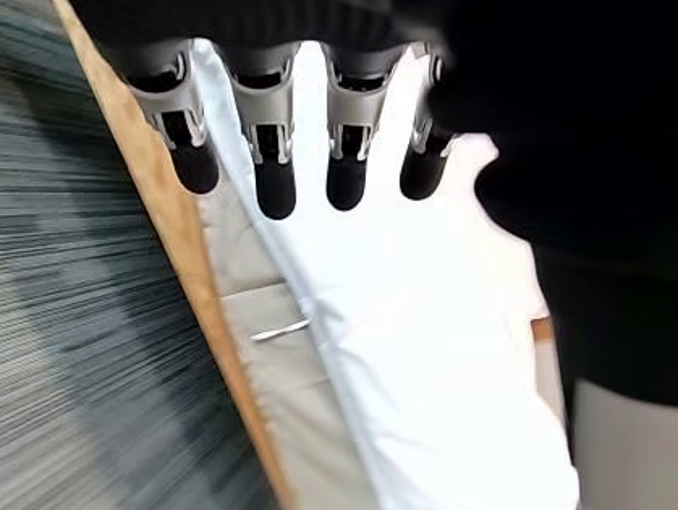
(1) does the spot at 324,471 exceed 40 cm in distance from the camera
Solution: yes
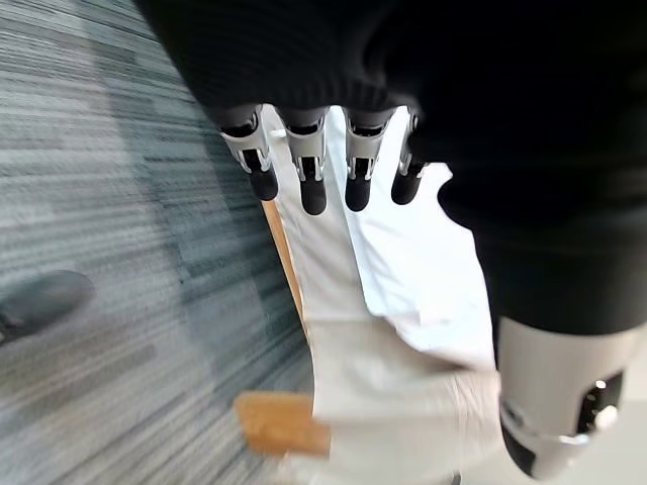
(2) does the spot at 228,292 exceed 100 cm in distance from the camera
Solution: no
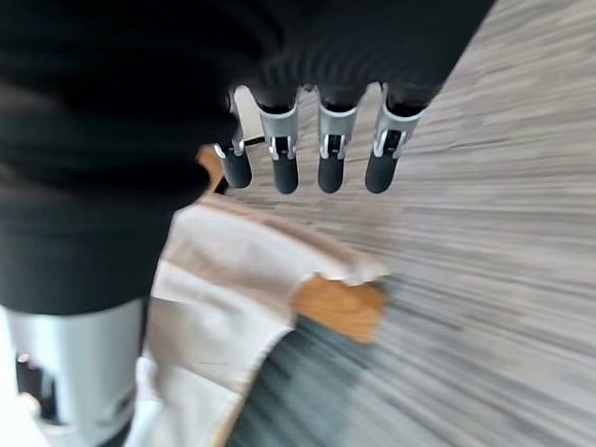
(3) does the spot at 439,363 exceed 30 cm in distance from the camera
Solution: yes
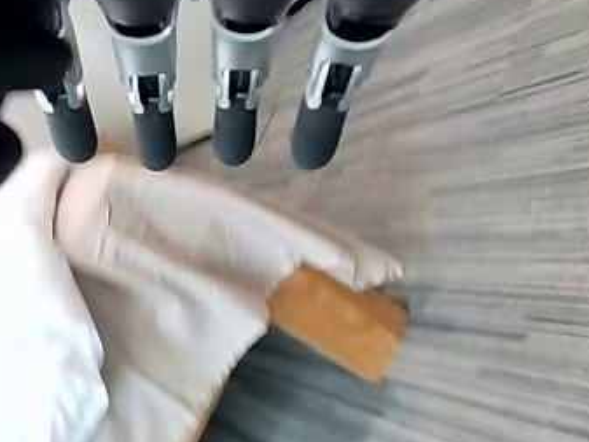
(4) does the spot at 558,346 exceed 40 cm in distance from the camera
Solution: yes
